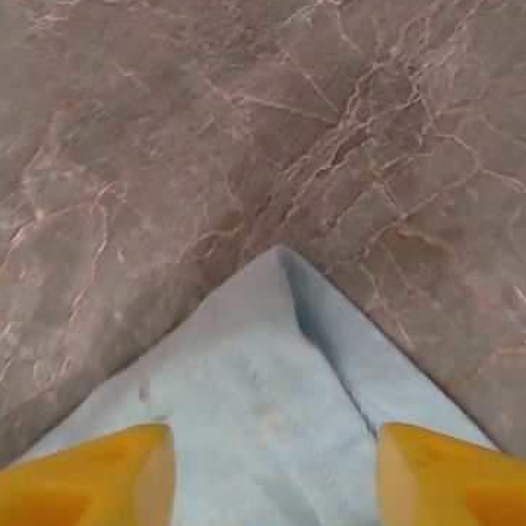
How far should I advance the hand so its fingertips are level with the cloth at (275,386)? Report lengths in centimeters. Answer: The cloth at (275,386) is 2.8 centimeters ahead.
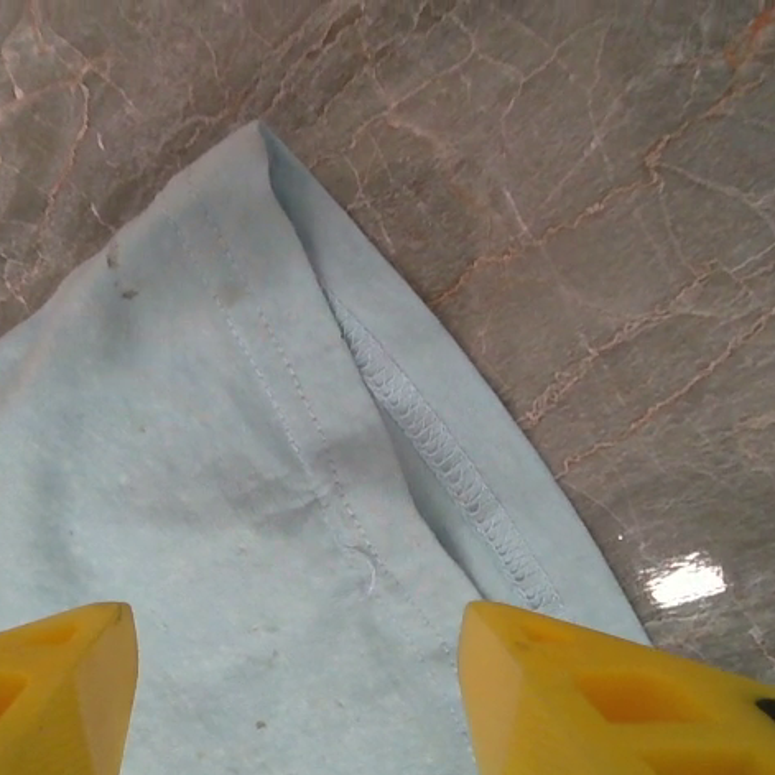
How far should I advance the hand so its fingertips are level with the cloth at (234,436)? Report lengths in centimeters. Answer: The cloth at (234,436) is 5.8 centimeters ahead.
